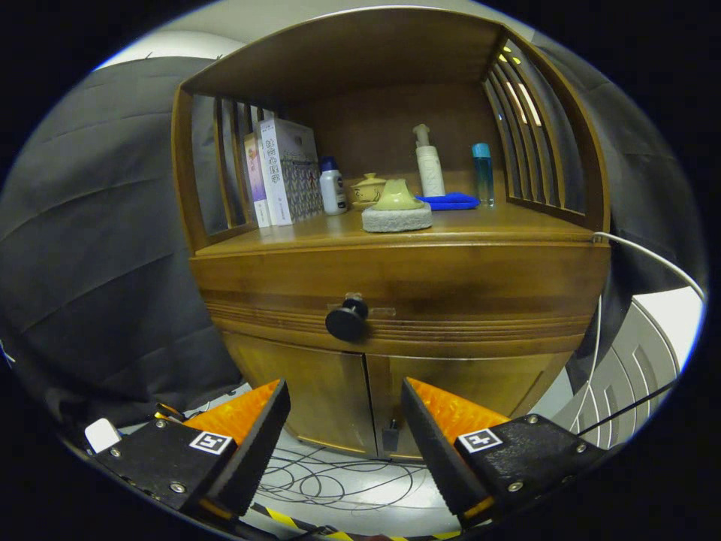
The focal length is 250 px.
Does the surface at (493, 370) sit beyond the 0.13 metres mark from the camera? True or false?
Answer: True
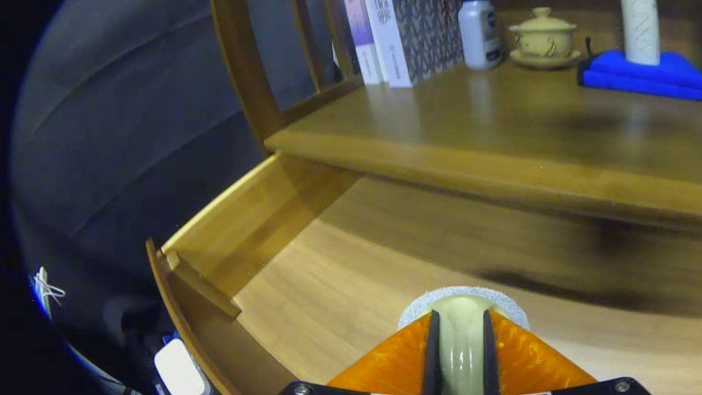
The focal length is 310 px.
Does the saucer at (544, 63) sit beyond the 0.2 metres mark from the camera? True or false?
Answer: True
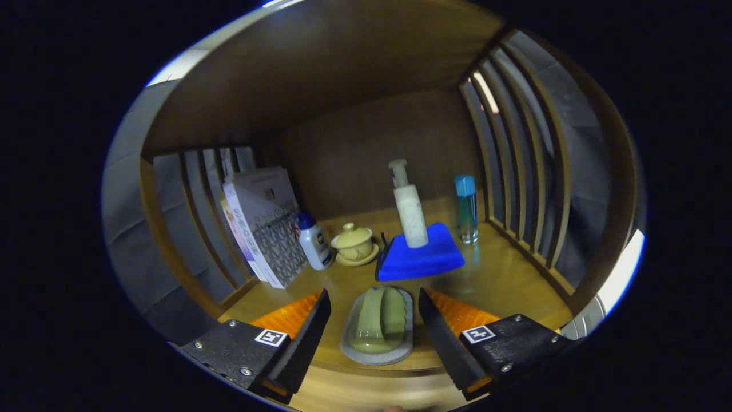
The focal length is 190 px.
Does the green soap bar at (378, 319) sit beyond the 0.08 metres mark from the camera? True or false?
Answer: True
